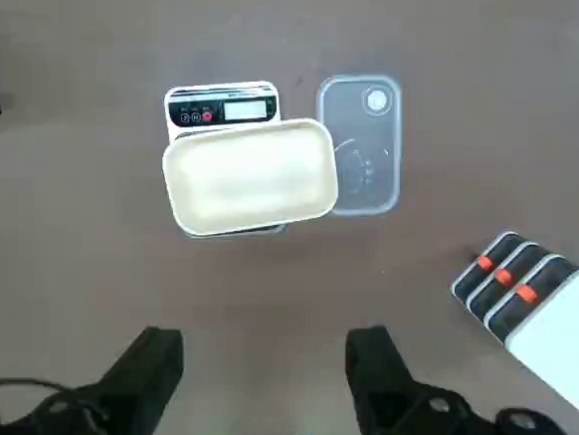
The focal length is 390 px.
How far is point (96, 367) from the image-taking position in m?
0.615

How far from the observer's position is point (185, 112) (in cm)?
50.0

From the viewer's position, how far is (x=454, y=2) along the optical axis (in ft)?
1.613

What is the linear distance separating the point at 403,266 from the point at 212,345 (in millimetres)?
324

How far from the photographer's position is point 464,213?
569 mm

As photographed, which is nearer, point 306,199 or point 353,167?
point 306,199

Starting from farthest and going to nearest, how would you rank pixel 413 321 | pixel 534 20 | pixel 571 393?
pixel 413 321
pixel 534 20
pixel 571 393

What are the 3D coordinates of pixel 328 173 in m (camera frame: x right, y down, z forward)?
(0.048, -0.053, 0.469)

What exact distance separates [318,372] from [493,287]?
30.2 centimetres

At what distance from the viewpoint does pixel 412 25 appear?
0.497m

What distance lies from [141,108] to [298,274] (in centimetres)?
32.3

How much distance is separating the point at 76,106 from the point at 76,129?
0.031 meters

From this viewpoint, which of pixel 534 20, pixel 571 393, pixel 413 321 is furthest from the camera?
pixel 413 321

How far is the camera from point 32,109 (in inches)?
19.99

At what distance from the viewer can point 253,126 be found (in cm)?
45.0

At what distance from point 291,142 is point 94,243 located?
12.86 inches

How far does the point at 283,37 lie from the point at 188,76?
0.134 metres

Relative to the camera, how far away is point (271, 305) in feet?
1.960

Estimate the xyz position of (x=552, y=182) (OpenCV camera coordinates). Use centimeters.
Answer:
(38.8, -5.1, 56.1)

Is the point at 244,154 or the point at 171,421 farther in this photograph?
the point at 171,421

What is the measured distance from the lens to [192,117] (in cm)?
50.1

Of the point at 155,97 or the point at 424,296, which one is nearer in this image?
the point at 155,97

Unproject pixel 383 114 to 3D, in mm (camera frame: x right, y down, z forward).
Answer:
(129, -141, 526)
